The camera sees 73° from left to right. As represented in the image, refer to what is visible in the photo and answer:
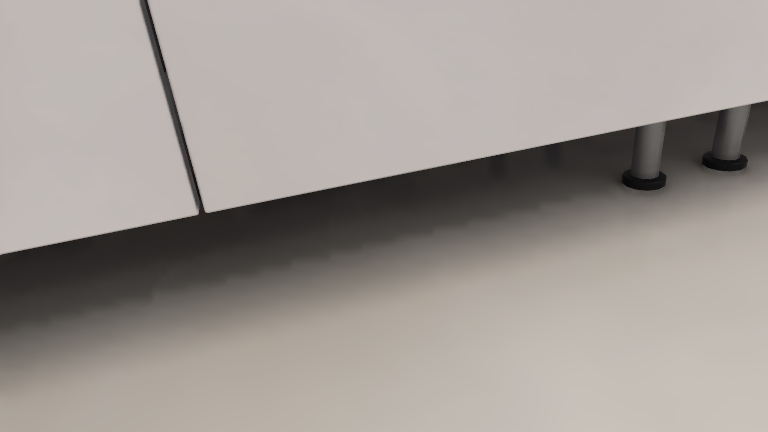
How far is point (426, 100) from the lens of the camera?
0.289 m

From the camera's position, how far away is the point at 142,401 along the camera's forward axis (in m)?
0.290

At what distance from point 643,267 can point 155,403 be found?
12.70 inches

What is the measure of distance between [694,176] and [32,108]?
0.515 metres

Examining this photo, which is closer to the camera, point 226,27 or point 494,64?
point 226,27

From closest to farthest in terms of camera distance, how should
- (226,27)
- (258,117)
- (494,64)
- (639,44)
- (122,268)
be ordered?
(226,27) → (258,117) → (494,64) → (639,44) → (122,268)

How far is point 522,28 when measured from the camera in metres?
0.288

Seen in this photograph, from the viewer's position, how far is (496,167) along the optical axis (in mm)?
553

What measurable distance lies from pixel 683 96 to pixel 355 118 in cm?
22.0

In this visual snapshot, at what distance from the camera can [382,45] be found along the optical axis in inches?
10.62

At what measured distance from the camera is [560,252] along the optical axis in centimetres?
38.9

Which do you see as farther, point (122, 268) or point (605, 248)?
point (122, 268)

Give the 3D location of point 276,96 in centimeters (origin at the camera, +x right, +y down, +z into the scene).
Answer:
(-5.5, -6.1, 26.5)

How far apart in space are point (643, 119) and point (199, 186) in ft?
0.907

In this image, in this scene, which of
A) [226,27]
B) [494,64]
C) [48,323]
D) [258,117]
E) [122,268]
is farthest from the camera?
[122,268]

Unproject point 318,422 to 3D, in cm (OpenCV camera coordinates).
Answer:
(-3.3, 10.5, 26.5)

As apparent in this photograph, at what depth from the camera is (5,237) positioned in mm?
254

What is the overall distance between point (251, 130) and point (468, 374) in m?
0.175

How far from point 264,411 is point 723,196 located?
1.346 ft

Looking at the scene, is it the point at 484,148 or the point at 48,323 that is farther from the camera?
the point at 48,323

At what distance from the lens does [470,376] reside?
28.4cm

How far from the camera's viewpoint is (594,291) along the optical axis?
0.342m

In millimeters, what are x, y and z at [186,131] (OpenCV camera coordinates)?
(-98, -42, 259)
